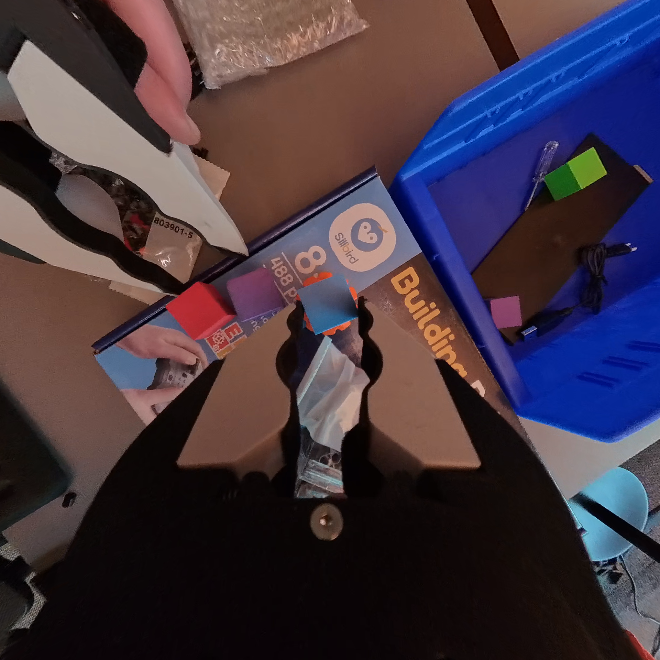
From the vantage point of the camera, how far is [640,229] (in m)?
0.26

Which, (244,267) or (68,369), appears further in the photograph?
(68,369)

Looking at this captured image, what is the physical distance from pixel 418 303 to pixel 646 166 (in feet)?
0.89

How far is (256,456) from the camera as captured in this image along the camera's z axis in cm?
6.5

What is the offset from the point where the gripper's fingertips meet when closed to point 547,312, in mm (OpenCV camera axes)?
(203, -1, 107)

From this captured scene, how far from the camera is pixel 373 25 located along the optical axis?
9.08 inches

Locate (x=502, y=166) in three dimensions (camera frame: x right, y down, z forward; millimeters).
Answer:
(153, -145, 245)

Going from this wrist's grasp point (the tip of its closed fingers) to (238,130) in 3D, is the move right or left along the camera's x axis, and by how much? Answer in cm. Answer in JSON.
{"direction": "left", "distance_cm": 7.6}

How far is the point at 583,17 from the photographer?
0.24 metres

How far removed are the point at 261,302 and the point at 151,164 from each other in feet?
0.26

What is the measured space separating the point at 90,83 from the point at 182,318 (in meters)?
0.10

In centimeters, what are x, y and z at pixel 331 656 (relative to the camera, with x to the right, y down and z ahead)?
(0.0, 4.3, 3.6)

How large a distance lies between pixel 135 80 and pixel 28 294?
0.704ft

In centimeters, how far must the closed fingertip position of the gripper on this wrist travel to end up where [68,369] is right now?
23.9

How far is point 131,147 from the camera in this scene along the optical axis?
103 millimetres

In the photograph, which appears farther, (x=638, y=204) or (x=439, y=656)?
(x=638, y=204)

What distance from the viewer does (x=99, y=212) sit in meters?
0.15

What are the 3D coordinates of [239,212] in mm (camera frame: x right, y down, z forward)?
(-77, -99, 234)

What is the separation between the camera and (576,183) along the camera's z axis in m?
0.23

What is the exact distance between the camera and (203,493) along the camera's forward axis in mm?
57

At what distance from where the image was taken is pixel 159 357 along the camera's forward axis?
0.600 ft

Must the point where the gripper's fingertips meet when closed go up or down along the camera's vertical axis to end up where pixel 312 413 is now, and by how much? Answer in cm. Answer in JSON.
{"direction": "down", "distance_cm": 6.5}

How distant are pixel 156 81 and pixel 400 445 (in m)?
0.18

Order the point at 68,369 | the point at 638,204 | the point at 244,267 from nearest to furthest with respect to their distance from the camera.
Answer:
the point at 244,267 < the point at 68,369 < the point at 638,204

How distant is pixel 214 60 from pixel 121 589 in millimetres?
276

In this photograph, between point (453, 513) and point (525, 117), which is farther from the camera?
point (525, 117)

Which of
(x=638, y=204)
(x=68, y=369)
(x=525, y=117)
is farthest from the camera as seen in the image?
(x=638, y=204)
